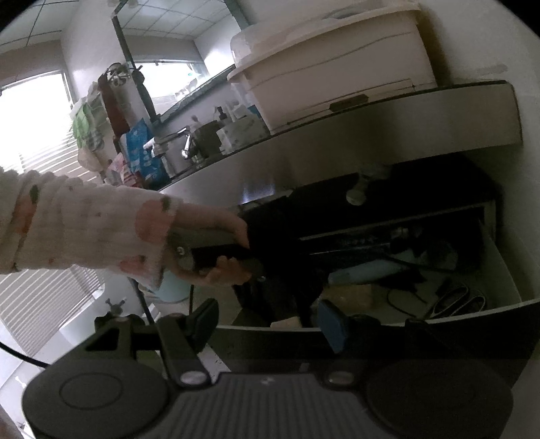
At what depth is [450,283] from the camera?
1.093ft

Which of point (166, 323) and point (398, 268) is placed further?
point (398, 268)

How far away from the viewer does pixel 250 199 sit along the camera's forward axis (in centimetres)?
34.1

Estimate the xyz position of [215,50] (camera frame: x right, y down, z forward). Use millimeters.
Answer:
(-547, -1997, 1955)

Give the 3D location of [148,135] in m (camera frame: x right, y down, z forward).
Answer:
(-0.512, -0.467, 0.906)

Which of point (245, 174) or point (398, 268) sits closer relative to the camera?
point (245, 174)

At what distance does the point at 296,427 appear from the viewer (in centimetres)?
4.2

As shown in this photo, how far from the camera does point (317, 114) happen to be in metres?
0.430

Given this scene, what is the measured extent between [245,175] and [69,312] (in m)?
1.533

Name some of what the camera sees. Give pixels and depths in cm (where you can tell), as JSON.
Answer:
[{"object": "dark open drawer", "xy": [506, 284]}, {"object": "black cable", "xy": [388, 299]}, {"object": "white box", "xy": [337, 64], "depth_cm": 35.4}, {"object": "tap", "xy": [185, 152], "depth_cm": 81.4}]

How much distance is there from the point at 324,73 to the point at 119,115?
93.6 cm

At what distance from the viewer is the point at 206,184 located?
0.355 m

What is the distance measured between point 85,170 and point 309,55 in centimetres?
142.0

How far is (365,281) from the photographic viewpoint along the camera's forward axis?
427 mm

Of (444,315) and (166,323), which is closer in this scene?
(166,323)

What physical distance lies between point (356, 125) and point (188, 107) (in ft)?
2.718

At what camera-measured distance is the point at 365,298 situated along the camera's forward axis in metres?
0.398

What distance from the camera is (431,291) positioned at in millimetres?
346
